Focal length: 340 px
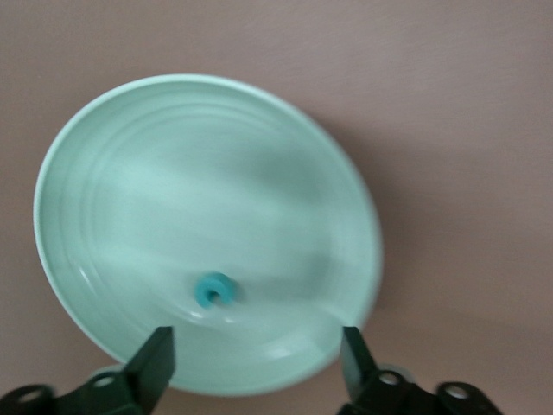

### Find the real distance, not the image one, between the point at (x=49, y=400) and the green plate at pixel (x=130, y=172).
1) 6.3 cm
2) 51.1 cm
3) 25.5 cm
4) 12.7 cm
4

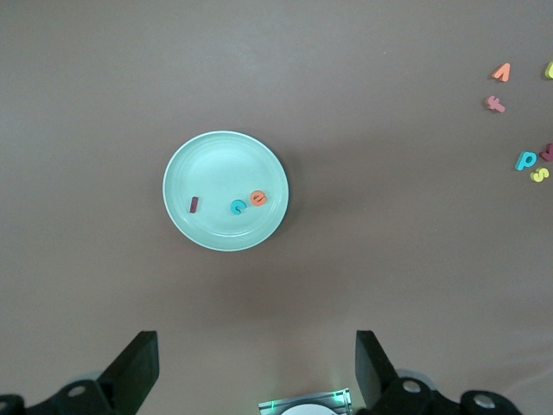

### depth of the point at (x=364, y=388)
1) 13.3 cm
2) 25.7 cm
1

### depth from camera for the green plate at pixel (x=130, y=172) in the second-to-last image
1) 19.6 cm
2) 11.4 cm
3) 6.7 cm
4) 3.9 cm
1

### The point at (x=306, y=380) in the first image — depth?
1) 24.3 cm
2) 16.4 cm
1

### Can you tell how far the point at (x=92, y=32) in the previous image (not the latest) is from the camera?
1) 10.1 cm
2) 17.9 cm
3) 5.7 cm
2

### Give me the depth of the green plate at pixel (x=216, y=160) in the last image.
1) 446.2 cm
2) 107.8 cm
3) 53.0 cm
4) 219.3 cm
3

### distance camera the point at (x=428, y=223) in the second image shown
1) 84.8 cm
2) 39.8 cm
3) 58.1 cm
3

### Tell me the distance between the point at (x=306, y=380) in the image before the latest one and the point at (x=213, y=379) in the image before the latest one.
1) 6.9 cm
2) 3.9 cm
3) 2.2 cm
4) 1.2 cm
1

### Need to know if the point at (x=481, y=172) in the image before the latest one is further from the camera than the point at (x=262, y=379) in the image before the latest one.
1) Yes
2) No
2

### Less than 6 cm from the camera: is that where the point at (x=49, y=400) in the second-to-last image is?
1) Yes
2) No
2

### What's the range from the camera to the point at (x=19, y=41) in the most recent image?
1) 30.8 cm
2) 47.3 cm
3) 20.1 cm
2

